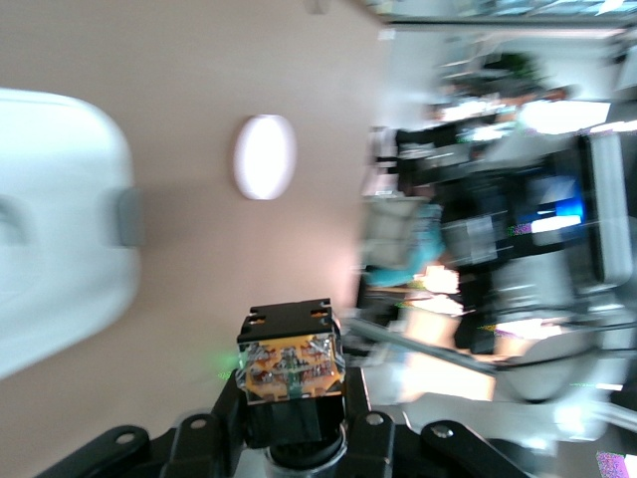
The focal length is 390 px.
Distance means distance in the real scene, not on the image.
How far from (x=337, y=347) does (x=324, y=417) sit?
0.084 ft

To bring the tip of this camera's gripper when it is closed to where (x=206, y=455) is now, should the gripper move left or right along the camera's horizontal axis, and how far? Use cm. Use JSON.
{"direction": "left", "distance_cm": 1.9}

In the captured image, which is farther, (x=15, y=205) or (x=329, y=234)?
(x=329, y=234)

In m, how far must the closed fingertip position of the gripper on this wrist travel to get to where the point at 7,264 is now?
0.330

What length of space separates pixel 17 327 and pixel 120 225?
142mm

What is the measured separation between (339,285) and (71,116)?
1261mm

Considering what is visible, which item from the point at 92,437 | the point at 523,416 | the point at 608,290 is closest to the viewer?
the point at 608,290

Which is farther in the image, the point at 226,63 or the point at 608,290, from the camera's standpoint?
the point at 226,63

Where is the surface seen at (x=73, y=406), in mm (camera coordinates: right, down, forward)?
(-376, 247, 579)

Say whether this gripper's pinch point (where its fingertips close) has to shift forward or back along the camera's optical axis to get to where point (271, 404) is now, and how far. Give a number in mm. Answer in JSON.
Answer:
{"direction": "back", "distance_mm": 29}

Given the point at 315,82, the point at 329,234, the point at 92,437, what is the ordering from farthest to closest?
the point at 329,234
the point at 315,82
the point at 92,437

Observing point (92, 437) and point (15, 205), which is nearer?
point (15, 205)

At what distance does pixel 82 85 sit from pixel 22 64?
6.9 centimetres

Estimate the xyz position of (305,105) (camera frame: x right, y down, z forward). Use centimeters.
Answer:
(-4.3, -36.2, 100.8)

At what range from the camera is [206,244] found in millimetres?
782

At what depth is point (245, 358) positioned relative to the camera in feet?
0.444

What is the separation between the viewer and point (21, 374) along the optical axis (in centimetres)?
49.9

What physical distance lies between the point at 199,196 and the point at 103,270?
0.317 meters

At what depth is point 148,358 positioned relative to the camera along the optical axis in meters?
0.702

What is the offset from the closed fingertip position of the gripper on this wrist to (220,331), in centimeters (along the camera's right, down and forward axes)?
(-22.4, 14.1, 72.8)

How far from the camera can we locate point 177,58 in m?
0.617

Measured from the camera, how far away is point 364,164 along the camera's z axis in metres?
1.521

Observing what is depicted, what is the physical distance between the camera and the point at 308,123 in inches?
41.16

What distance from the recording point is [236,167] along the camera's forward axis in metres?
0.813

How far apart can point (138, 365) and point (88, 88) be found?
460 mm

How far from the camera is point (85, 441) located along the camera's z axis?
60.8 centimetres

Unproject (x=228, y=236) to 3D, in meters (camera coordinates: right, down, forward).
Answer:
(-0.203, -0.015, 0.842)
